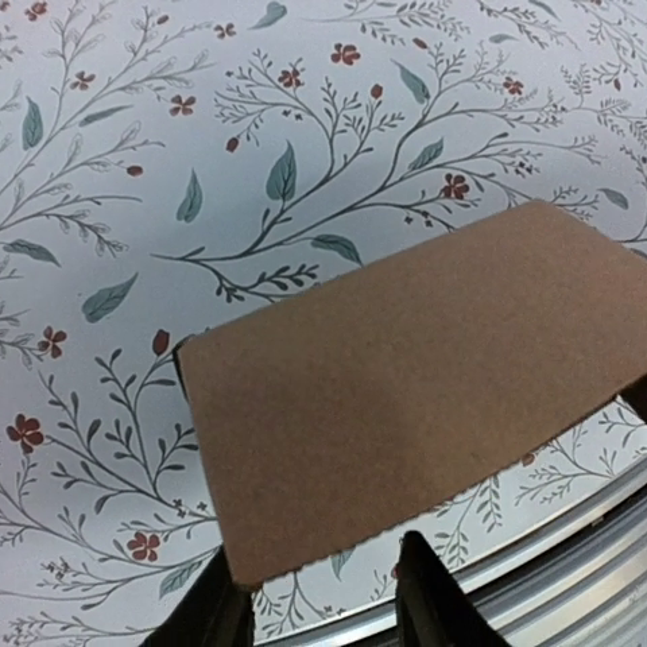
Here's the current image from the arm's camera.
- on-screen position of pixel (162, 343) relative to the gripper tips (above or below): above
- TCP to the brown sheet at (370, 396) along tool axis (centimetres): 0.7
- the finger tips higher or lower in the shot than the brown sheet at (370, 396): lower
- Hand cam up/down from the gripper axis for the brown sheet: up
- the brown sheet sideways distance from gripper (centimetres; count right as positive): 0.8
